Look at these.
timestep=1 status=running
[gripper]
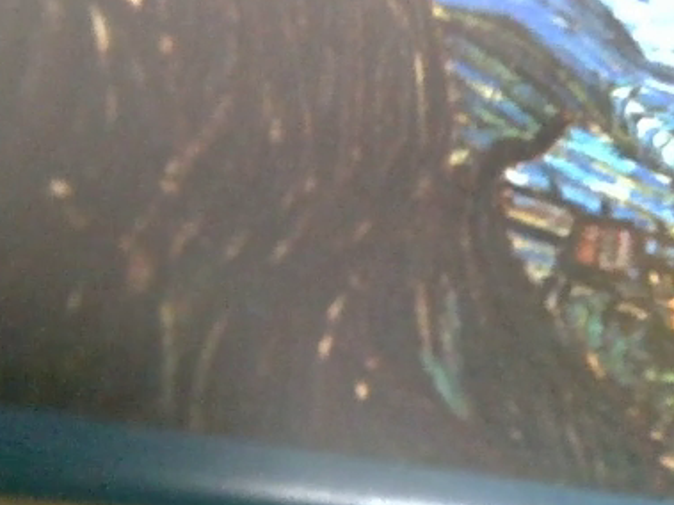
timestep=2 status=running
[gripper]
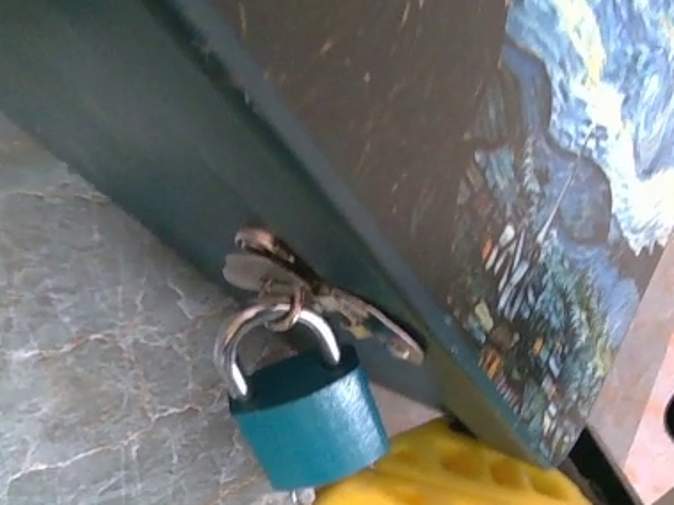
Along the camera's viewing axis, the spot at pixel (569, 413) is fifteen centimetres out.
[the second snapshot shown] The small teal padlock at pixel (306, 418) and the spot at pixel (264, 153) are six centimetres apart.
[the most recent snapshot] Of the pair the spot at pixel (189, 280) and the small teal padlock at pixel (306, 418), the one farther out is the spot at pixel (189, 280).
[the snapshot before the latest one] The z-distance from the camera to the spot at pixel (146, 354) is three centimetres.
